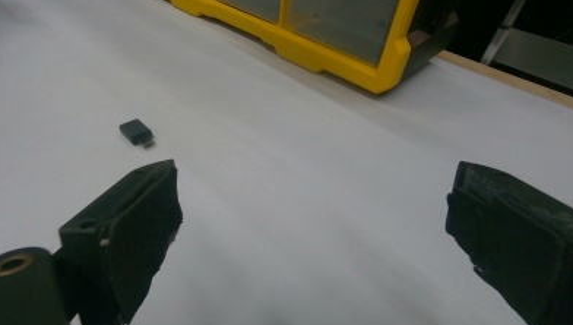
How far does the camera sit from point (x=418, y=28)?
Roughly 28.1 centimetres.
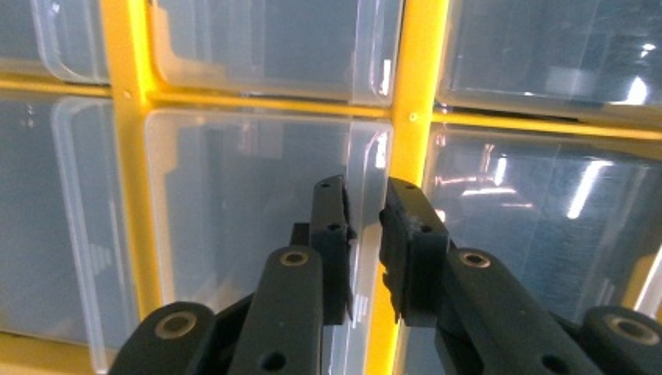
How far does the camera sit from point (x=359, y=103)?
Roughly 9.0 centimetres.
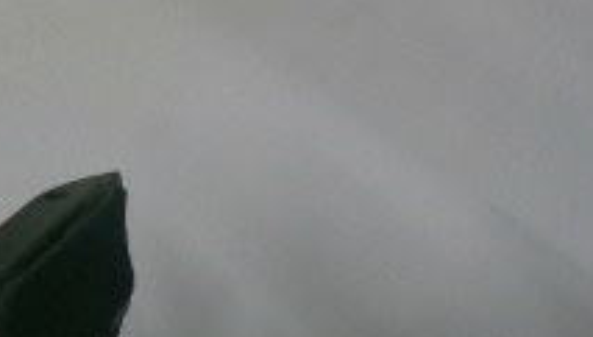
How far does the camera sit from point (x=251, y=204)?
Roughly 15.2 centimetres.
